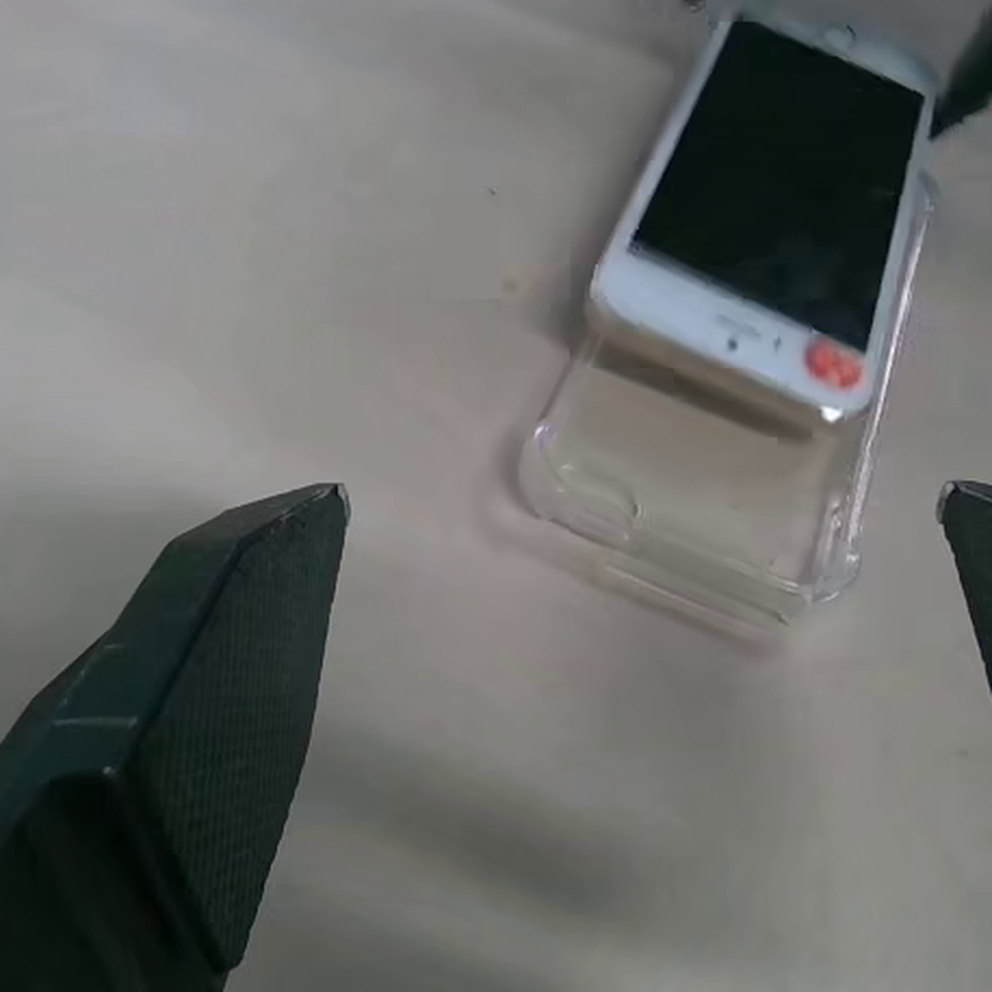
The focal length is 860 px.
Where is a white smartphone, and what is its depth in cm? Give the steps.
Position in the image: (750, 267)
Edges: (652, 155), (905, 253)
Apparent span = √((905 - 652)² + (253 - 155)²) = 271 px
Actual span ≈ 5.6 cm
Depth = focal length · actual span / apparent span = 860 · 5.6 / 271 = 17.8 cm
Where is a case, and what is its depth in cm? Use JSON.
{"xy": [722, 514], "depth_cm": 14.9}
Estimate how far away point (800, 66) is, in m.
0.20
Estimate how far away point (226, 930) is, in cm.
6.7
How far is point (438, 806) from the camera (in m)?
0.11
